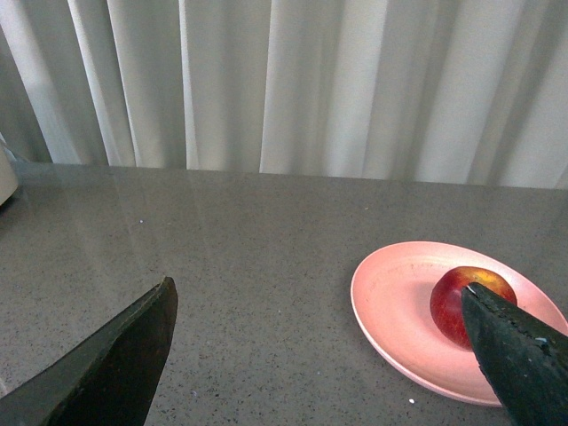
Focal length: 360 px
The side-to-side move that centers the gripper on the pink plate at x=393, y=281 is 13.3 cm right.
Before approaching the apple, the arm must first move 15.7 cm right and 18.3 cm down.
The pink plate lies ahead of the gripper tips, along the gripper axis, by 27.4 cm.
